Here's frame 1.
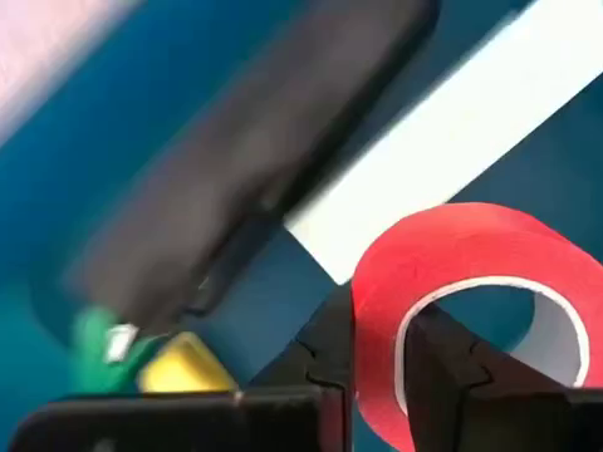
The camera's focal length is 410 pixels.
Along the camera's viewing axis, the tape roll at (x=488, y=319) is 0.157 metres out.
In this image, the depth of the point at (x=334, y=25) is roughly 0.115 metres.
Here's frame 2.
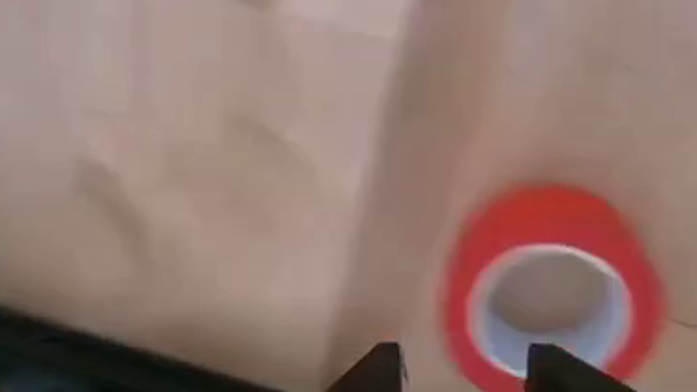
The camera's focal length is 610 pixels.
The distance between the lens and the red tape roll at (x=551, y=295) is 0.180 metres.
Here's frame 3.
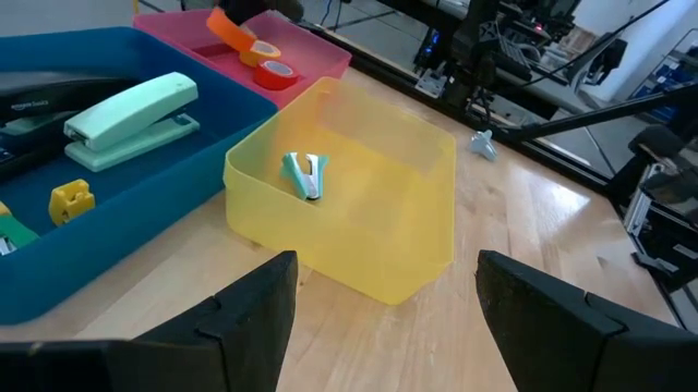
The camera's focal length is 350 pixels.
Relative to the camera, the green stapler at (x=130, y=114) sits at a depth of 0.290 metres.
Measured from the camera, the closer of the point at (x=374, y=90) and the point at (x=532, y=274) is the point at (x=532, y=274).
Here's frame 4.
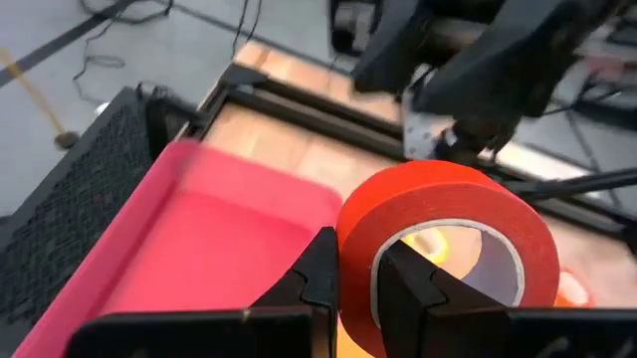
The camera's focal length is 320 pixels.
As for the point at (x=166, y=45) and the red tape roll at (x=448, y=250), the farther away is the point at (x=166, y=45).
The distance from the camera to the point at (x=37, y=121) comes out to 1.219 metres.
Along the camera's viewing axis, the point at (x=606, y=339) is 0.035 metres out.
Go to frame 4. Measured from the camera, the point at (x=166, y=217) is 0.323 metres away.
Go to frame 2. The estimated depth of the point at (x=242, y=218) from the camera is 0.200 metres.
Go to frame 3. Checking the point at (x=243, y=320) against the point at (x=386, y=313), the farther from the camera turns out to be the point at (x=386, y=313).
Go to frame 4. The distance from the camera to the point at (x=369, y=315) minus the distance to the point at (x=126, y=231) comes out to -0.179 metres.
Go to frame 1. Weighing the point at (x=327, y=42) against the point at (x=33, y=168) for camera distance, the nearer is the point at (x=327, y=42).
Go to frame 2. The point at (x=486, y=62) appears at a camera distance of 0.165 metres.
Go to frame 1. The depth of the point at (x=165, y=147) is 0.159 metres.
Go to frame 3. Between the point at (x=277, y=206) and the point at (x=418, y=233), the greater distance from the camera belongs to the point at (x=418, y=233).
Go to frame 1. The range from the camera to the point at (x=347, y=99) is 0.118 metres.
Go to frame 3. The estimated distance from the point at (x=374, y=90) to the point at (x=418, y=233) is 0.379 metres.
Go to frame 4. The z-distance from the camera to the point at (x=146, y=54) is 1.608 metres.
